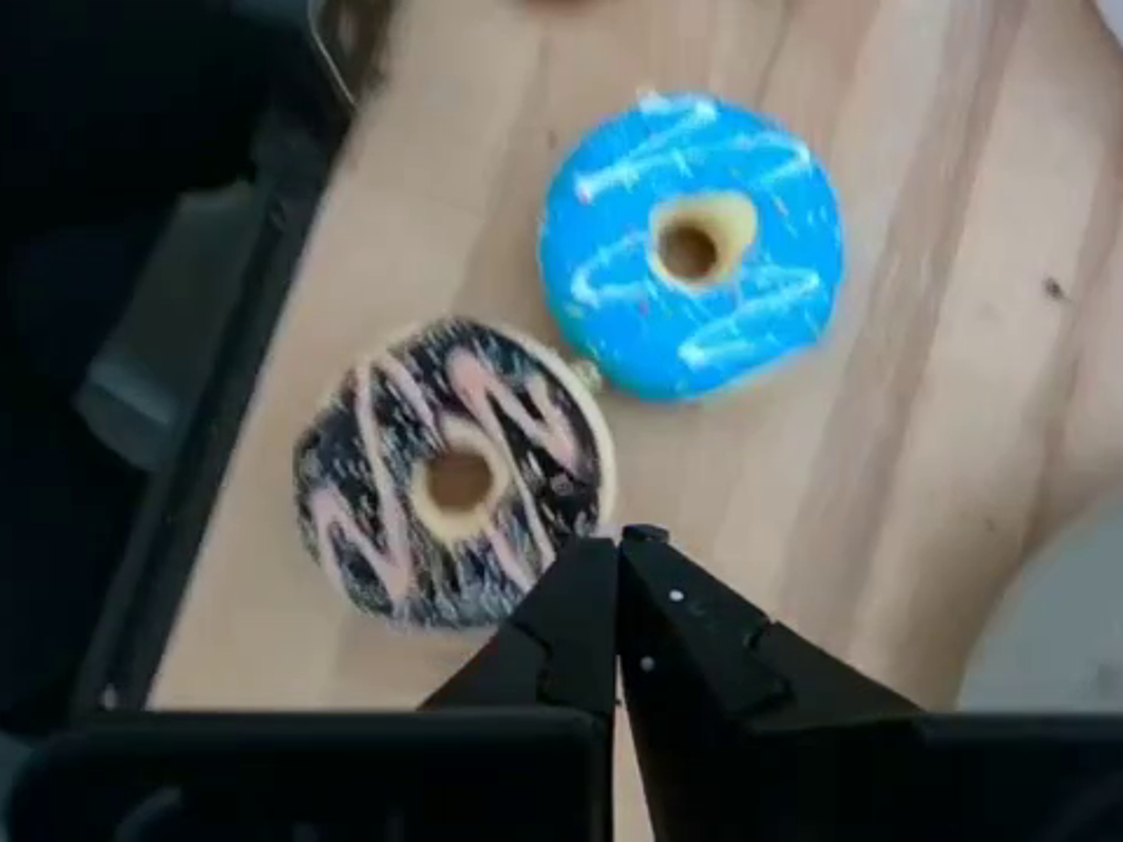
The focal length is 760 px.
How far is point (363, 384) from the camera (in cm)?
18.3
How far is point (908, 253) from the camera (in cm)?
22.4
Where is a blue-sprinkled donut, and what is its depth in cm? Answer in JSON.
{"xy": [693, 214], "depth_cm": 19.5}
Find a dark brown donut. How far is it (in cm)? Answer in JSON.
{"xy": [455, 475], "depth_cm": 19.0}
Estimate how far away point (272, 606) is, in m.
0.208
